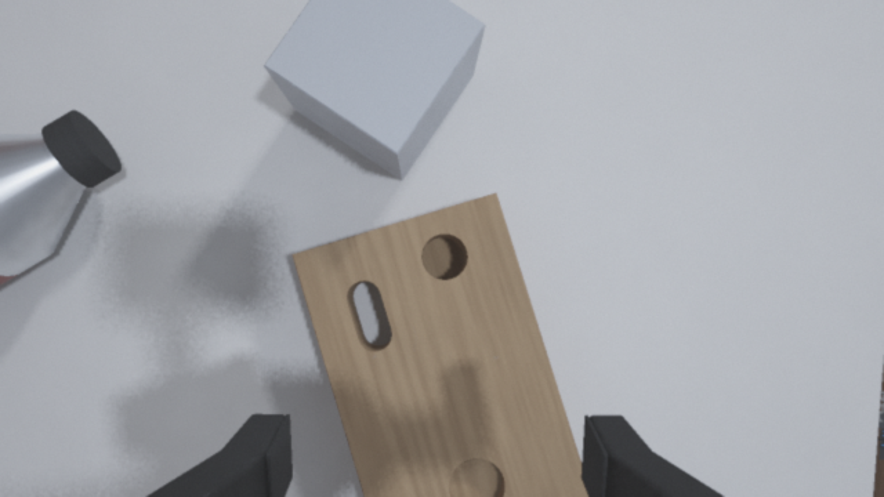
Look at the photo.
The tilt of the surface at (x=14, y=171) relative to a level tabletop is 31 deg.
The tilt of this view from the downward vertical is 4 deg.
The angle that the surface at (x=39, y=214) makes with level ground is 65 deg.
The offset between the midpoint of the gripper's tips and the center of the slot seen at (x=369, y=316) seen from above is 0.039 metres.
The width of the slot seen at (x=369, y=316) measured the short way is 0.014 metres.
